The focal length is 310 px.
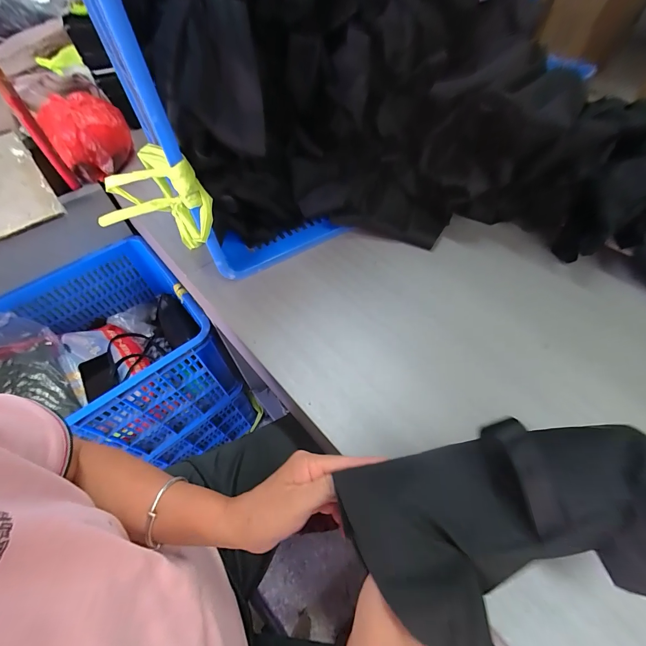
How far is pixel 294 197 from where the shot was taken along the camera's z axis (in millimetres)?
549

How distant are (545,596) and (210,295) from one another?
0.561 metres

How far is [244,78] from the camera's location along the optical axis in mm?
378

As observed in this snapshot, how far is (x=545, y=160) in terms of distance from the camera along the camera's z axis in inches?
18.46

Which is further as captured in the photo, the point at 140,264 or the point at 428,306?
the point at 140,264

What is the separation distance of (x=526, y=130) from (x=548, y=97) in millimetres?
43

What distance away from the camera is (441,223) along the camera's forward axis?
56.2cm

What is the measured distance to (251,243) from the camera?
1.846 ft

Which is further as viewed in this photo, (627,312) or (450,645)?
(627,312)

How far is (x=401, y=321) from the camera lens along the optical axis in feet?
1.621

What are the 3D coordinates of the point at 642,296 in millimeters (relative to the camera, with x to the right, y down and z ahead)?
(504, -41, 495)

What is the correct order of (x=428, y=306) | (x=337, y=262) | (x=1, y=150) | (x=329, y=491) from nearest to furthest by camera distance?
(x=329, y=491) → (x=428, y=306) → (x=337, y=262) → (x=1, y=150)

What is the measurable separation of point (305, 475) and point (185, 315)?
708 mm

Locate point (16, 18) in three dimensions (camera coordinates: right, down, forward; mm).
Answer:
(-1083, -1077, 1113)

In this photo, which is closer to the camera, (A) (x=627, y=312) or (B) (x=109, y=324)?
(A) (x=627, y=312)

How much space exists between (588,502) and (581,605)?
174mm

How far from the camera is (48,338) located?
78.0 centimetres

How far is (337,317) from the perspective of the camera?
502 mm

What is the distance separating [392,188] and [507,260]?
240 mm

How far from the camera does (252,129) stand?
1.277 feet

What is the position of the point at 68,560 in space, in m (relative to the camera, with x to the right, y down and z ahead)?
(-0.164, 0.152, 0.202)

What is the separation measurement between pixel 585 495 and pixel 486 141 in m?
0.474

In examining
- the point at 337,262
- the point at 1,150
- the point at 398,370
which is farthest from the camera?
the point at 1,150
